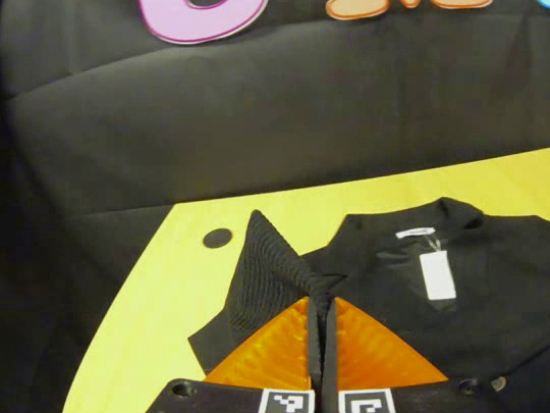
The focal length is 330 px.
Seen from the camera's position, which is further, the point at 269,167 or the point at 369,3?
the point at 269,167

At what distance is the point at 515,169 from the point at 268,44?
0.507 metres

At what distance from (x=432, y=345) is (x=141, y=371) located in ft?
0.973

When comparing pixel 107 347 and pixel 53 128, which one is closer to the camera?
pixel 107 347

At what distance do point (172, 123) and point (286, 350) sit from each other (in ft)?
1.813

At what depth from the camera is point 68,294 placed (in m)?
0.682

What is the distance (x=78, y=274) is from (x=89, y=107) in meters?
0.488

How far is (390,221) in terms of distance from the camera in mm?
414

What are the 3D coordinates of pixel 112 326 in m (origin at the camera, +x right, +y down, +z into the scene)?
(-0.218, 0.185, 0.359)

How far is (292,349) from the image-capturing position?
10.5 centimetres

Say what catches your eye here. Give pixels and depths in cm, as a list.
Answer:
- black buttoned garment (519, 300): 23.1 cm

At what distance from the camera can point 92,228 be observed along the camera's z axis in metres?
0.726

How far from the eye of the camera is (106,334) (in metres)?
0.345

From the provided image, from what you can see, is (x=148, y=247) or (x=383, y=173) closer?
(x=148, y=247)

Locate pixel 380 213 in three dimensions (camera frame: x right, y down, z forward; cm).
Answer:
(14.6, 1.4, 43.3)

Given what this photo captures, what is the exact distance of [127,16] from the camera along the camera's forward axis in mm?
470

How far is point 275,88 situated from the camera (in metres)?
0.515

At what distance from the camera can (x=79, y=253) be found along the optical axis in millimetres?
752
